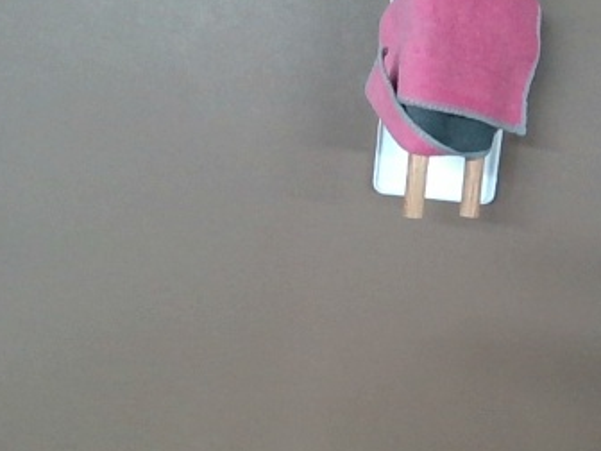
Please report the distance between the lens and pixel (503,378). 617 millimeters
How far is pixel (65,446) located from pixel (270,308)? 248 millimeters
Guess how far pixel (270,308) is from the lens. 645 millimeters
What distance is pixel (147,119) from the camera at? 636 millimeters
